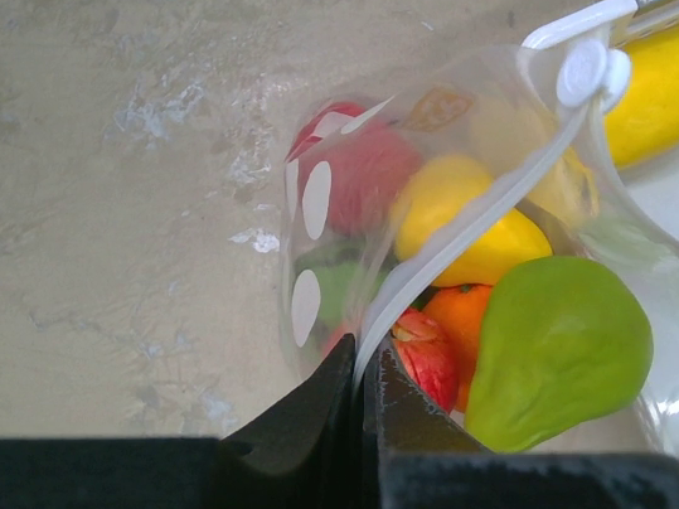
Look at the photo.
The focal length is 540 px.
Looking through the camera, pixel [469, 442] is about 72mm away.
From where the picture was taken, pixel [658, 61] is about 269mm away.
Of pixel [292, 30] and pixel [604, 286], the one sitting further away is pixel [292, 30].
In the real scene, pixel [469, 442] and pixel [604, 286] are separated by 168mm, point to point.
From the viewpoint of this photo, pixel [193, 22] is 381mm away.
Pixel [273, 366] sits 380mm from the camera.
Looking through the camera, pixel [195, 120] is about 384mm away.
